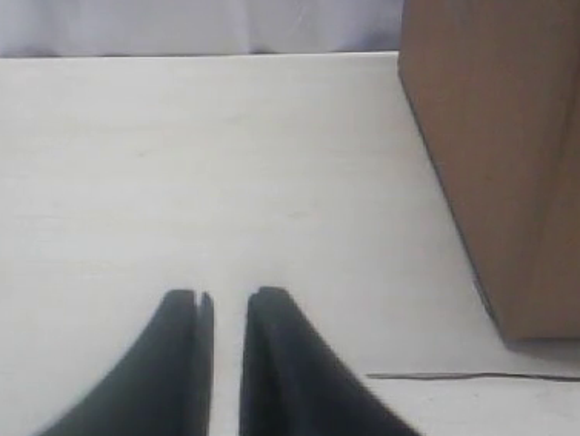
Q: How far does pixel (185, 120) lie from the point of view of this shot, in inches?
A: 22.8 in
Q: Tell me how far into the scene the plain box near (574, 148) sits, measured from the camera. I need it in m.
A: 0.301 m
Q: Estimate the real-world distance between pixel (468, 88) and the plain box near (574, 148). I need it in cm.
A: 12.0 cm
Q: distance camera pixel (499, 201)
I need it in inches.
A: 14.4 in
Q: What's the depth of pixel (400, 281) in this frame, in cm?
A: 41.4 cm
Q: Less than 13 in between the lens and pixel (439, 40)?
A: No
